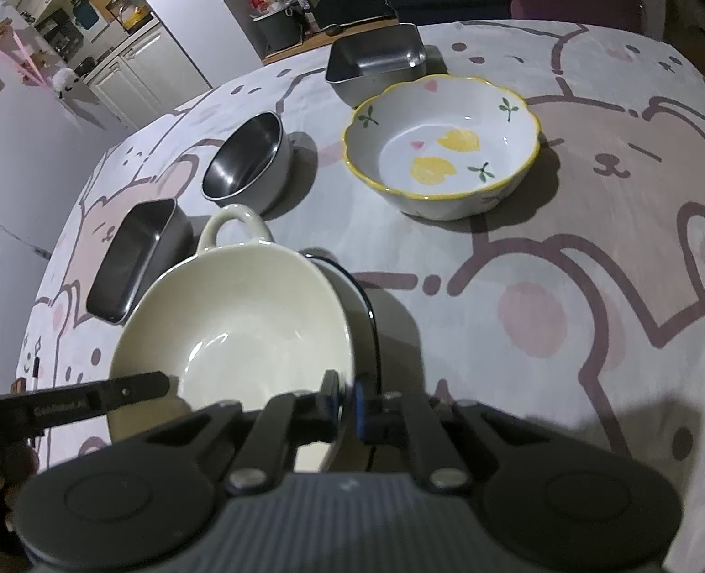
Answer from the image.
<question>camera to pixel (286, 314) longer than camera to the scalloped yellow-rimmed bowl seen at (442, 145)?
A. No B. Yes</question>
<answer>A. No</answer>
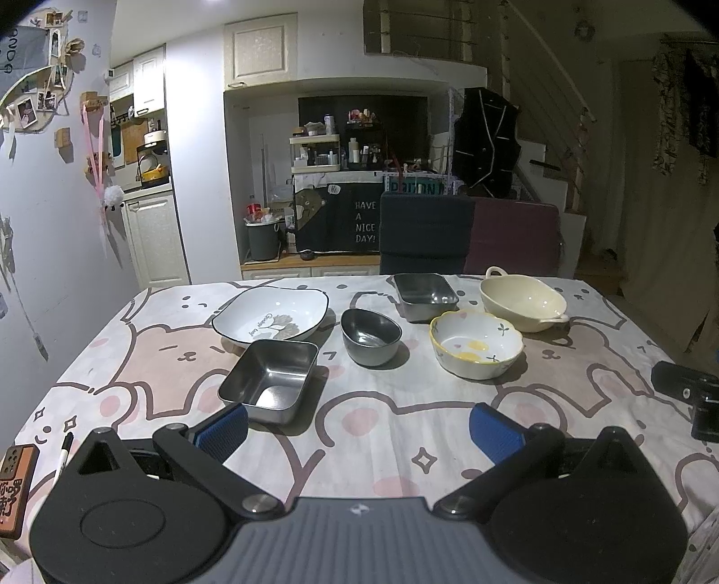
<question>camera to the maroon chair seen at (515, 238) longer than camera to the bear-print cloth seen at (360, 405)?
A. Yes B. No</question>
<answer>A. Yes</answer>
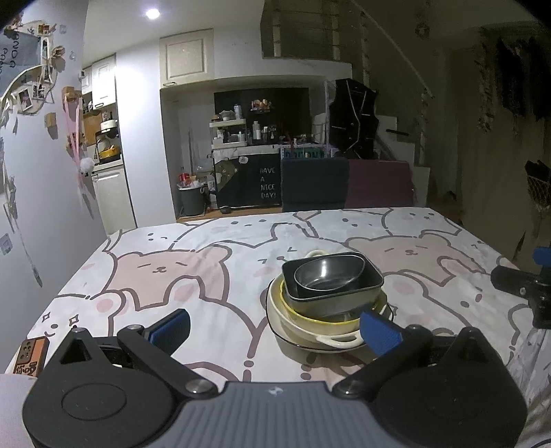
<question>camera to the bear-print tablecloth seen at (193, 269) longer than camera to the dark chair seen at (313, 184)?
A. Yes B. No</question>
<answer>B. No</answer>
